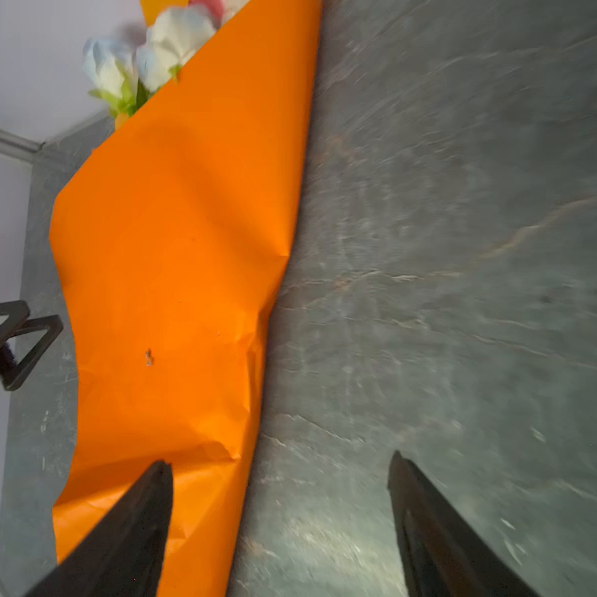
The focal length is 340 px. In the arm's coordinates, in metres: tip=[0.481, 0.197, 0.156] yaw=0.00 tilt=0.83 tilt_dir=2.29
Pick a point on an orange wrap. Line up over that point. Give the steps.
Orange wrap: pixel (174, 227)
Going straight down, the gripper lands at: (409, 397)
Gap right in the picture ≈ -0.165 m
Gap up in the picture ≈ 0.118 m
Picture right, in the arm's axes = (cos(yaw), sin(yaw)) = (cos(0.00), sin(0.00)) = (1.000, 0.000)
Picture up, in the arm's axes = (-sin(yaw), cos(yaw)) = (0.000, 1.000)
Move = gap right × picture right + gap up × picture up = -0.165 × (1.000, 0.000) + 0.118 × (0.000, 1.000) = (-0.165, 0.118) m
New position = tip + move = (0.481, 0.197) + (-0.165, 0.118) = (0.316, 0.315) m
Distance to move = √((-0.165)² + 0.118²) = 0.203 m
Lined up already (within 0.02 m)? 0.203 ≥ 0.02, so no
